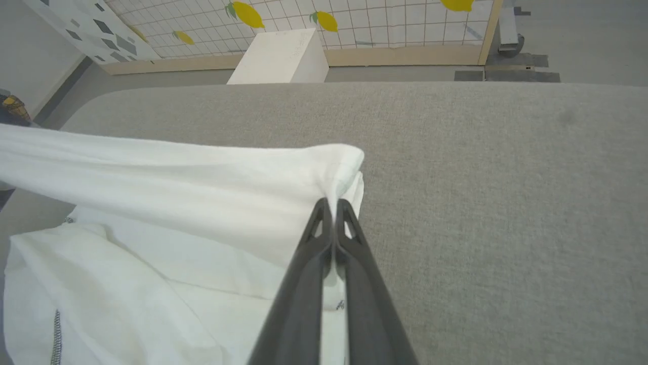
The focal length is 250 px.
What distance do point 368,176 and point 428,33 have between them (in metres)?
0.646

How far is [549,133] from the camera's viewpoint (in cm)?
19.6

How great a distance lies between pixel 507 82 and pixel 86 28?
1.600m

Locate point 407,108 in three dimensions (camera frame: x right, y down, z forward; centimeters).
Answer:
(8.4, -7.4, 25.0)

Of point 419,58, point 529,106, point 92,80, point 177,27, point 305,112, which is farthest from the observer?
point 92,80

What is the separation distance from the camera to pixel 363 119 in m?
0.254

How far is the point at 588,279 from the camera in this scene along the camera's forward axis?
0.140 meters

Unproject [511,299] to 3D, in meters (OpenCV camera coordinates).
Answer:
(0.112, 0.071, 0.146)

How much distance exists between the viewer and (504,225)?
168 millimetres

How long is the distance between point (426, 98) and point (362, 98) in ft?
0.214

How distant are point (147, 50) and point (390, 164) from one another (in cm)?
134.4

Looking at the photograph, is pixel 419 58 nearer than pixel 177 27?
Yes

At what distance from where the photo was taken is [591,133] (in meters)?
0.187

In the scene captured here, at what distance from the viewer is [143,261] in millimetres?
224

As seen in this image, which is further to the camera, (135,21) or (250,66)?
(135,21)

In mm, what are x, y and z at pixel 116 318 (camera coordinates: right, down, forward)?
(-167, 109, 192)

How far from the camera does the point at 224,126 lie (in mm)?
305

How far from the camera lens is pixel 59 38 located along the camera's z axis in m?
1.446

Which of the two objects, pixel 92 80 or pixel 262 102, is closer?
pixel 262 102

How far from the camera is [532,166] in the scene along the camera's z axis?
0.605 feet

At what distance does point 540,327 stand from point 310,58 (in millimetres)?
780

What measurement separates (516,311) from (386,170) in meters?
0.127

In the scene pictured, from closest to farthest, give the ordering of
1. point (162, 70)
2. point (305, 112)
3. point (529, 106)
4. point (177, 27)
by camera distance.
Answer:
point (529, 106)
point (305, 112)
point (177, 27)
point (162, 70)
